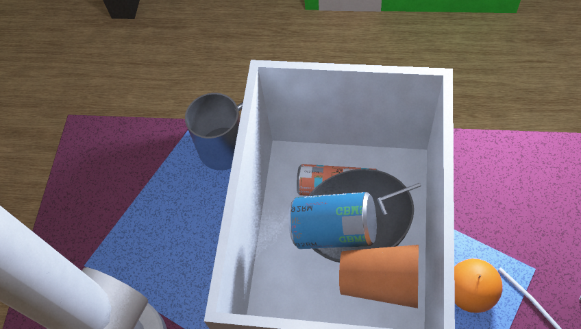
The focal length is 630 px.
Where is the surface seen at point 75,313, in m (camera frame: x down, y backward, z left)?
(0.179, -0.755, 0.258)

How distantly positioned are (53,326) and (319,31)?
1.865 meters

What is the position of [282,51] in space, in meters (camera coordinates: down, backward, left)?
(-0.430, -2.403, 0.030)

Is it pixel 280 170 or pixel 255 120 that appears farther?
pixel 280 170

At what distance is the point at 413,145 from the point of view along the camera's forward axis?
1.098 m

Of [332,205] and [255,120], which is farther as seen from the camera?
[255,120]

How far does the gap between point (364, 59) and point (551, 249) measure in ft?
4.775

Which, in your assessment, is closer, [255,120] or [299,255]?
[255,120]

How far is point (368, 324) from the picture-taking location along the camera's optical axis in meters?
0.967

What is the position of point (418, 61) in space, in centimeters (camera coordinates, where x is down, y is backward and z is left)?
(-38.2, -233.2, -47.4)

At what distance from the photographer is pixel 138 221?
108.5cm

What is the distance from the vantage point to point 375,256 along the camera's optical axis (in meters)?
0.819

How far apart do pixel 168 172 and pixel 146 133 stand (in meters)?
0.099

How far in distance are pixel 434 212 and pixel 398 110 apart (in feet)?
0.602

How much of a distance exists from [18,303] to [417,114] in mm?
640

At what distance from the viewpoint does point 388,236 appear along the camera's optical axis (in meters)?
0.943

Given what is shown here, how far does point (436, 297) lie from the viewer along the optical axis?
838 millimetres

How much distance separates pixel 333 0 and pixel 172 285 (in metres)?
1.666

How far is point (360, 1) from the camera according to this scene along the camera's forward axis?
95.08 inches

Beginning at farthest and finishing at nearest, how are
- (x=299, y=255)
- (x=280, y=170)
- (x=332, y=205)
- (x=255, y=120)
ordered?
(x=280, y=170)
(x=299, y=255)
(x=255, y=120)
(x=332, y=205)

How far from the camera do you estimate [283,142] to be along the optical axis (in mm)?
1135

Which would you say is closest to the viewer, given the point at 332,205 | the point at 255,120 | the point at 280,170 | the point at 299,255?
the point at 332,205

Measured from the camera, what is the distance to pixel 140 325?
94.2cm
